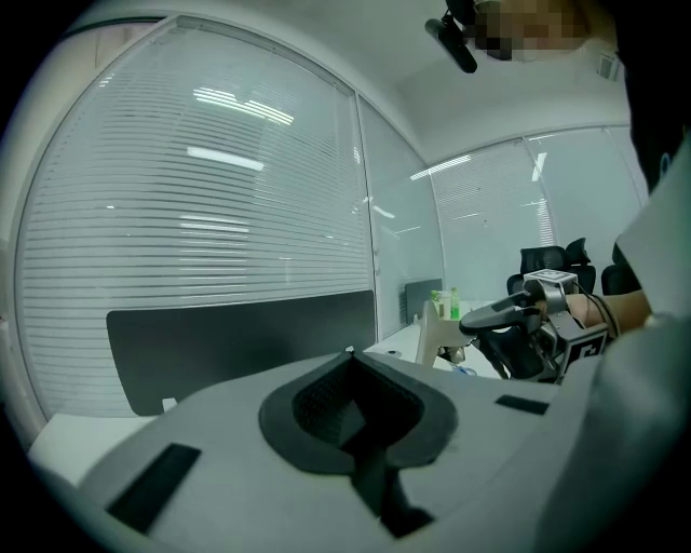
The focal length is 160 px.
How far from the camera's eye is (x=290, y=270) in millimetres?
476

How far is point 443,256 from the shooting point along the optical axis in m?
1.658

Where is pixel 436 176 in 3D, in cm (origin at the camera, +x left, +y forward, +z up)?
(-104.8, 164.5, 115.0)

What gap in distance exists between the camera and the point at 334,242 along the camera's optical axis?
1.977ft

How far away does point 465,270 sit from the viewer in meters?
1.491

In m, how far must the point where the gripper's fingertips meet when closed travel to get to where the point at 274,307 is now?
0.342

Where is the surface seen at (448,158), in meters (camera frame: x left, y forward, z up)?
(-1.161, 1.492, 1.337)

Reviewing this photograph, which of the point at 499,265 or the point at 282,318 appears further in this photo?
the point at 499,265

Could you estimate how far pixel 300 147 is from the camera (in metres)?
0.518

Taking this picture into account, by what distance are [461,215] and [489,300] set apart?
3.062ft

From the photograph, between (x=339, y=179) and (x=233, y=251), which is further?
(x=339, y=179)

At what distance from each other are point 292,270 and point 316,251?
11.4 centimetres

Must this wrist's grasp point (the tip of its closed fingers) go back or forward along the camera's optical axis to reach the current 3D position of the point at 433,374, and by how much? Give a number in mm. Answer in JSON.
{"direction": "back", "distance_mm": 39}

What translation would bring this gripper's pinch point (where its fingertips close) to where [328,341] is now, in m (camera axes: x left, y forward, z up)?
(0.073, 0.389, -0.170)

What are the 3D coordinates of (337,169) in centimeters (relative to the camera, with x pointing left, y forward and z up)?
(5.1, 64.3, 45.5)

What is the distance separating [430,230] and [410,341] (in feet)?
3.667

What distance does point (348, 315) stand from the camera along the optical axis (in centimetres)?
56.5

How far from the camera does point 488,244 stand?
131.8 cm

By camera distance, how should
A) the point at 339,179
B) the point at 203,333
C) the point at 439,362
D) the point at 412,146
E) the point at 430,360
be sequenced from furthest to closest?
1. the point at 412,146
2. the point at 339,179
3. the point at 439,362
4. the point at 203,333
5. the point at 430,360

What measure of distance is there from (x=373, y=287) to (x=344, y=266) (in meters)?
0.190

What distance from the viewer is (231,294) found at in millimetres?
352

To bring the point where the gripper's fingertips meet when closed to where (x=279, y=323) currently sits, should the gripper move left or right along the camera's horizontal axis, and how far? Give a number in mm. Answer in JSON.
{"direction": "left", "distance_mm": 188}

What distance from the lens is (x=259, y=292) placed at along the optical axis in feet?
1.327

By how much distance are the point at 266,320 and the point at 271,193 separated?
0.368 m

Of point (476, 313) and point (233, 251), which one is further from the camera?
point (233, 251)

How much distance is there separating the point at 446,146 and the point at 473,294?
1.713m

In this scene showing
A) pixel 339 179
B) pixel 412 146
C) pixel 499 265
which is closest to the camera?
pixel 339 179
